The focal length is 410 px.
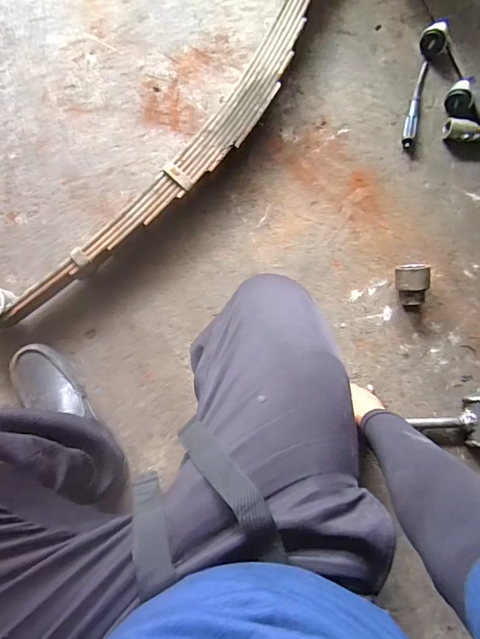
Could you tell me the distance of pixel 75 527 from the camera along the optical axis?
385 millimetres

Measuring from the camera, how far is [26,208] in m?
0.798

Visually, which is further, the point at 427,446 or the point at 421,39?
the point at 421,39

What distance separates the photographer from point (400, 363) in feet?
2.709

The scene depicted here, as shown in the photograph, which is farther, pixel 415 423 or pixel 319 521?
pixel 415 423

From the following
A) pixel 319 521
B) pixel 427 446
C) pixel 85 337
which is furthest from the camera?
pixel 85 337

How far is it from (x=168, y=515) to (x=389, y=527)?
24.5 centimetres

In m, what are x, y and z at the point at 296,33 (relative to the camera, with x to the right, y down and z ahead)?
(0.108, -0.550, 0.791)

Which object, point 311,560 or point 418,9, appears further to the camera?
point 418,9

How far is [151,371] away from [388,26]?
887 millimetres

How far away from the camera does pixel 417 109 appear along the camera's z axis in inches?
33.58

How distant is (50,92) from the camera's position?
2.688ft

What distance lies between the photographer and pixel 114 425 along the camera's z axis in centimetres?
75.9

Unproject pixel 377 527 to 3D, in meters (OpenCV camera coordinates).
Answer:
(0.150, 0.226, 0.448)

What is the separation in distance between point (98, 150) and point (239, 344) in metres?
0.542

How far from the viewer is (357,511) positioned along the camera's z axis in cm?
46.2

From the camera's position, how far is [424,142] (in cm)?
87.4

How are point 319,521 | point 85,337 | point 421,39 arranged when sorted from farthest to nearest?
1. point 421,39
2. point 85,337
3. point 319,521

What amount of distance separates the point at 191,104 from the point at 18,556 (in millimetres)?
811

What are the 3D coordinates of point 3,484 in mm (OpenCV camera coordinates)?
(-215, 150, 375)

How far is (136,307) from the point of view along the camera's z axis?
79.1 centimetres

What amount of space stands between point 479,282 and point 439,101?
15.32 inches

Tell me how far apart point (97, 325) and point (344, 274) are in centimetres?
49.5
